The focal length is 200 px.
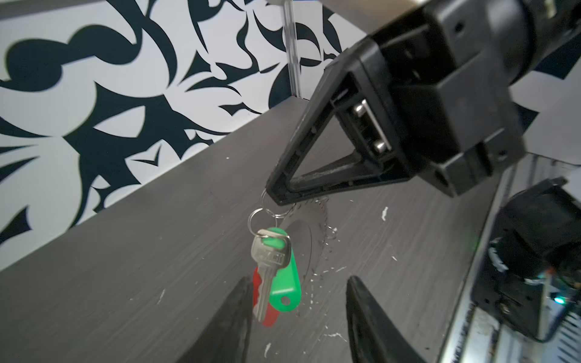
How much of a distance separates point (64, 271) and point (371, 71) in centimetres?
66.1

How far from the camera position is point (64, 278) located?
41.4 cm

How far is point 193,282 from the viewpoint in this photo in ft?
1.229

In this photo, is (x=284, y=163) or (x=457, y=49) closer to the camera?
(x=457, y=49)

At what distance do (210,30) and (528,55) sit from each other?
0.706 meters

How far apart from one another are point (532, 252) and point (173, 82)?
814mm

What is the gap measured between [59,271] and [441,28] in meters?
0.698

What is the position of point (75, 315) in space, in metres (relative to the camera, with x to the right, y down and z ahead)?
(-0.395, 0.236, 0.361)

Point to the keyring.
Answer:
(272,251)

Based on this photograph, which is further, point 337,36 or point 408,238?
point 337,36

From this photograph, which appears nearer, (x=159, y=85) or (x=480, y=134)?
(x=480, y=134)

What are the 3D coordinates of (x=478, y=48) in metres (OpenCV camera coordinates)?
(0.056, -0.036, 0.063)

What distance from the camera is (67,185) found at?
1.619 ft

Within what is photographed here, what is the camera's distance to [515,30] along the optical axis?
0.082 metres

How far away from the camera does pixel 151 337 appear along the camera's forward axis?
32.4 centimetres

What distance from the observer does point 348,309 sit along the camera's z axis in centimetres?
8.0

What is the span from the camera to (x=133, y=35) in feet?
1.573

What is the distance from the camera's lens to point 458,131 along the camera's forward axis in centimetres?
7.2
